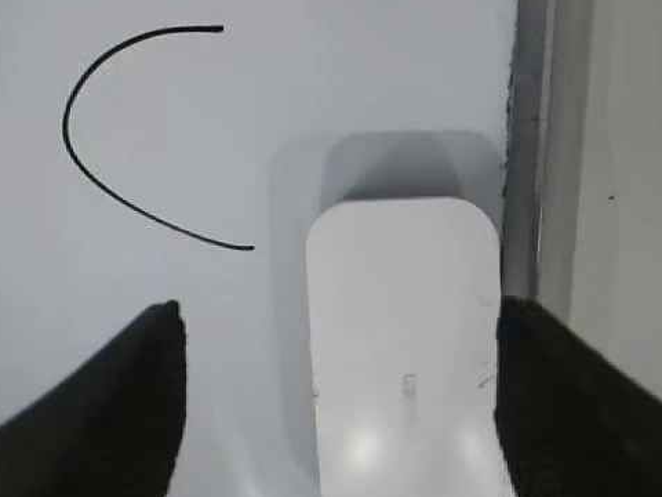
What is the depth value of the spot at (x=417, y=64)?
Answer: 8.7 inches.
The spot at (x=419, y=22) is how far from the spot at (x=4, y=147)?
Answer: 5.8 inches.
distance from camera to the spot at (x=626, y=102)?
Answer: 9.0 inches.
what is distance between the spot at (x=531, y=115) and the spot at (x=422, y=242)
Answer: 2.3 inches.
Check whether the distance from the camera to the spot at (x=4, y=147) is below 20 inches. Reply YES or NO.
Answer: YES.
